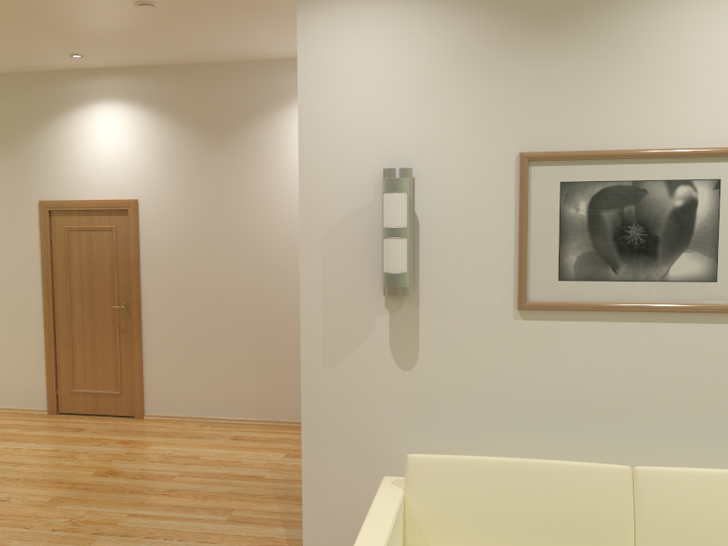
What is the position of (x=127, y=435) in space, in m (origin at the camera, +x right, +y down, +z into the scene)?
(-2.12, 1.46, 6.65)

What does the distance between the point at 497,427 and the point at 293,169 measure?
12.9 ft

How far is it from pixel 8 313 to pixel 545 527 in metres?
6.13

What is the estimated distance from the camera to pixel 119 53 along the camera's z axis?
6475mm

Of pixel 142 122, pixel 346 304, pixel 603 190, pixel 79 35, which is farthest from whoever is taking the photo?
pixel 142 122

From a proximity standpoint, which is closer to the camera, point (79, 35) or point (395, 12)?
point (395, 12)

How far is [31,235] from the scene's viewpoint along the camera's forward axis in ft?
24.0

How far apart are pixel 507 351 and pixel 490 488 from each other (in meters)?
0.63

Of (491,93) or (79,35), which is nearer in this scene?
(491,93)

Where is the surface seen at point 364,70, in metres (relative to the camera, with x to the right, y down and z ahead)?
(0.00, -0.92, 3.46)

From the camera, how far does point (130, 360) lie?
284 inches

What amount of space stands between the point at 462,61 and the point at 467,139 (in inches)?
13.5

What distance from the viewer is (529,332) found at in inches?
134

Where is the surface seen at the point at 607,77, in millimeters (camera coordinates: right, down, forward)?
(1042, -835, 3284)

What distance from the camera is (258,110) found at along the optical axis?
684 centimetres

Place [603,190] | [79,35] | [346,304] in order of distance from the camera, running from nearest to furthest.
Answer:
[603,190], [346,304], [79,35]

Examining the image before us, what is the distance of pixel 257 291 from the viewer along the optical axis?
274 inches

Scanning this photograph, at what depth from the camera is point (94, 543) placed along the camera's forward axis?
4.38 metres

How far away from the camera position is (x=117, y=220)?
23.5ft

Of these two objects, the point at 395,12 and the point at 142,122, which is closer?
the point at 395,12

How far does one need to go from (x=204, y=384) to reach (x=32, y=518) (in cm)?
248

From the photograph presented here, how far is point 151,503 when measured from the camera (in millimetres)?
5025

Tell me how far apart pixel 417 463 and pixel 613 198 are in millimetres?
1423
